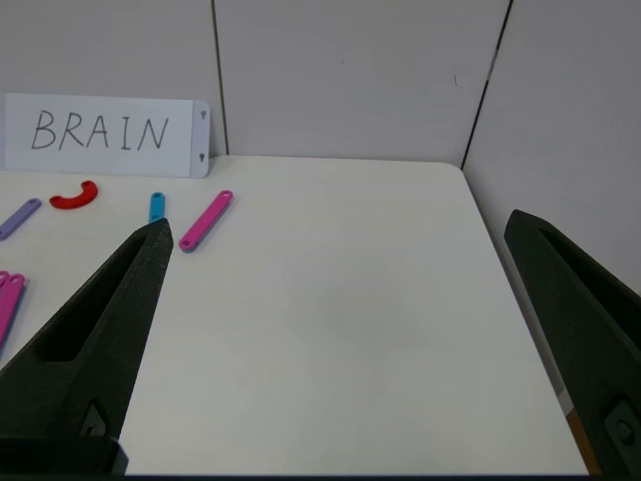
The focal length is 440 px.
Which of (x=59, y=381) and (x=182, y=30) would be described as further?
(x=182, y=30)

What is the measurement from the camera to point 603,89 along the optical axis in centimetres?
42.1

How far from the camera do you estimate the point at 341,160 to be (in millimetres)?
725

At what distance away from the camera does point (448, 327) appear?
480 millimetres

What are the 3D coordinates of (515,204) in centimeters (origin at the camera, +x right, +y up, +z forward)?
(25.5, 4.7, 57.7)

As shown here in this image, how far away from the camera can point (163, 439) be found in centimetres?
37.2

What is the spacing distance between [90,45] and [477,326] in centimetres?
63.8

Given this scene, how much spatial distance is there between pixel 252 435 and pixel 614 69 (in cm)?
46.8

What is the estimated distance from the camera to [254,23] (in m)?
0.594

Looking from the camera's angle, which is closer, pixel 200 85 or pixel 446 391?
pixel 446 391

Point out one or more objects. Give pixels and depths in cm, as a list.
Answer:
- short purple bar [16, 218]: 57.2 cm
- pink bar [205, 220]: 57.5 cm
- small red curve [78, 200]: 60.9 cm
- spare blue bar [156, 205]: 60.3 cm

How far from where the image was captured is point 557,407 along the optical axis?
413 mm

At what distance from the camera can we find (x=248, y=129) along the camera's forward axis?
0.697 meters

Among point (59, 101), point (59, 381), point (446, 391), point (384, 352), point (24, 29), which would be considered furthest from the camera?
point (59, 101)

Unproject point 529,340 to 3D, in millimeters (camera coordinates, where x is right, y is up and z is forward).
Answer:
(224, -107, 471)

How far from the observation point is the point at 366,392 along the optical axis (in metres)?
0.416

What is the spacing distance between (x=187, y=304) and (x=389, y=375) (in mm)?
234

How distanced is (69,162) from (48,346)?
2.272ft
